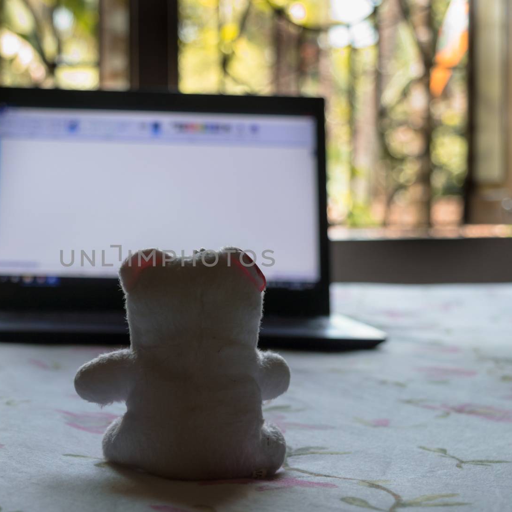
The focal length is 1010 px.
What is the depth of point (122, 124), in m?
1.00
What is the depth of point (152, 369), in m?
0.57
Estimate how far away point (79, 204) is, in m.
0.98
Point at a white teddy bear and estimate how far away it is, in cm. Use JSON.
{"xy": [191, 370], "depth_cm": 56.4}
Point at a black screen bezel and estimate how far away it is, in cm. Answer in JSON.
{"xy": [132, 101], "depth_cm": 100.5}
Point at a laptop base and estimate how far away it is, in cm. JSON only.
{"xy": [119, 331], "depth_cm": 84.0}
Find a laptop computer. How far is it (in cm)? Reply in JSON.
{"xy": [146, 200], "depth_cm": 98.2}
